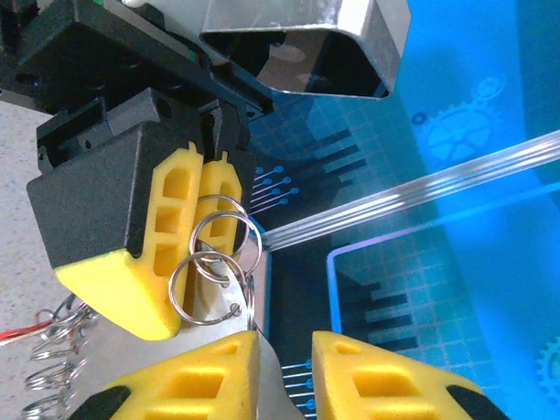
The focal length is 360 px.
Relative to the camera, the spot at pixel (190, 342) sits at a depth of 12.1 cm.
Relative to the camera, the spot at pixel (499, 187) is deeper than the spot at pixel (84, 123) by 60.8 cm.
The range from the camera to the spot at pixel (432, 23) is 54.8 cm.
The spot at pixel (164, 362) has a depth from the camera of 7.3 cm.
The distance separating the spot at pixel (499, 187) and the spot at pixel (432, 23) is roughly 36.9 cm.
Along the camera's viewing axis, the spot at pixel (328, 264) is 82.6 cm out.
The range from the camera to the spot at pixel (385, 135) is 70.6 cm.
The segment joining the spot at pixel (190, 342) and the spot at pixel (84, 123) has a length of 8.2 cm.
